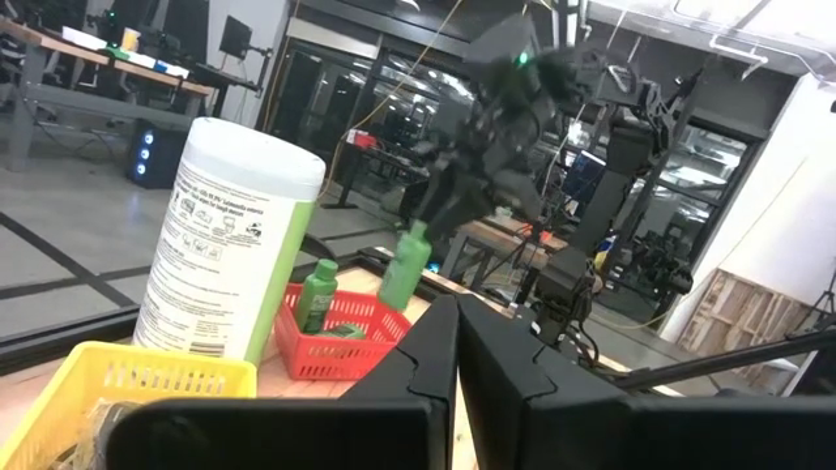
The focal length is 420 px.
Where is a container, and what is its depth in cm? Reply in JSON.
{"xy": [248, 183], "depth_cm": 30.4}
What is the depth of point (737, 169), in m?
3.502
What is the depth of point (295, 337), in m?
0.405
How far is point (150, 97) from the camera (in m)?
3.199
